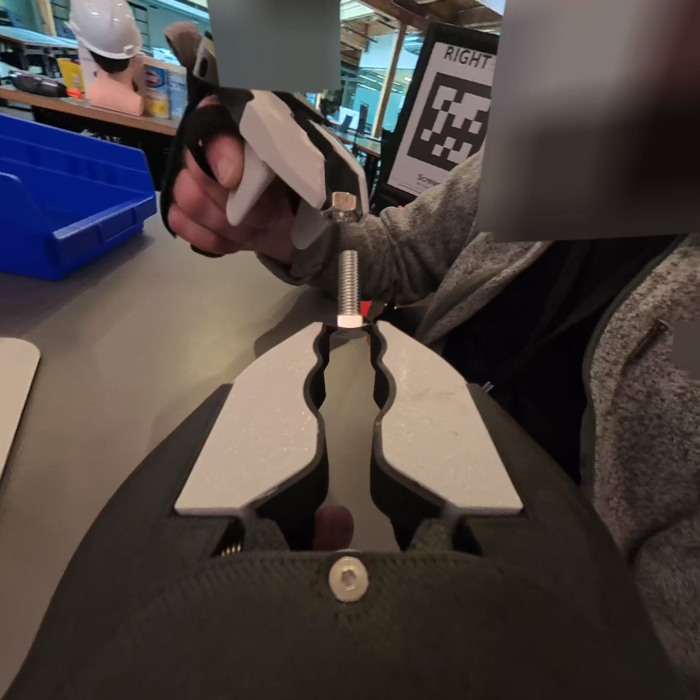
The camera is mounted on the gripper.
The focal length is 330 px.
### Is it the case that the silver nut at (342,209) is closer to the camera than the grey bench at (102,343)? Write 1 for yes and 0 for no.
1

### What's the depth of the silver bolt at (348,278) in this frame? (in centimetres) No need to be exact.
14 centimetres.

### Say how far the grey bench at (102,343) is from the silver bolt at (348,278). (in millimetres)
My estimate is 264 millimetres.

